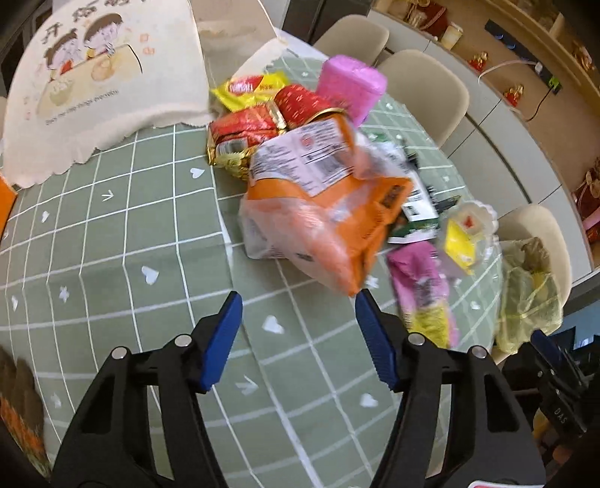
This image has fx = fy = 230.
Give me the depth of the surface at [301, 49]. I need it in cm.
43.5 cm

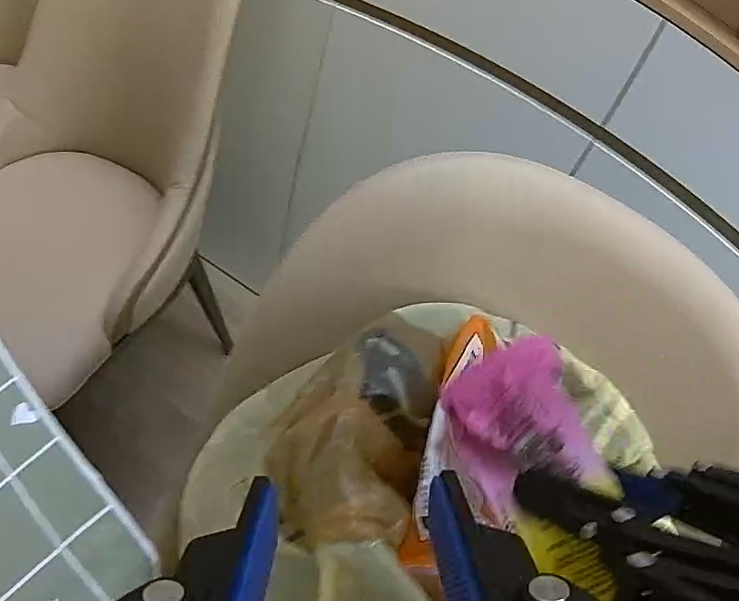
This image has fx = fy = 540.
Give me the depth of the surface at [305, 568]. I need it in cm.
19.8 cm

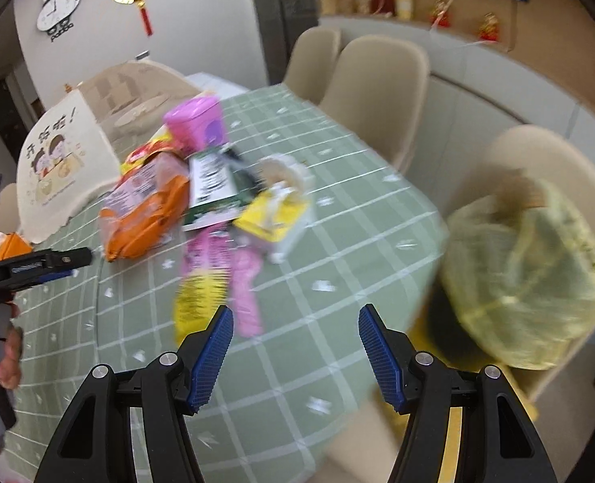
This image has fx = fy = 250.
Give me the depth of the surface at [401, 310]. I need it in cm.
20.4 cm

